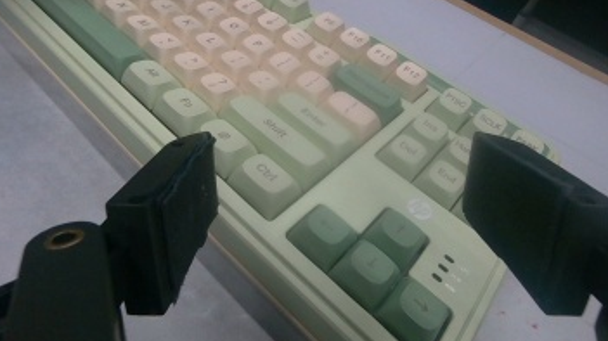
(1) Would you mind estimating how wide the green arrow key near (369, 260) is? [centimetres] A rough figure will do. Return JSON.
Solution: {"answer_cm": 2}
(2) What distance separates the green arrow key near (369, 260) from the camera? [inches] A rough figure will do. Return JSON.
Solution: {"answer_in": 5}
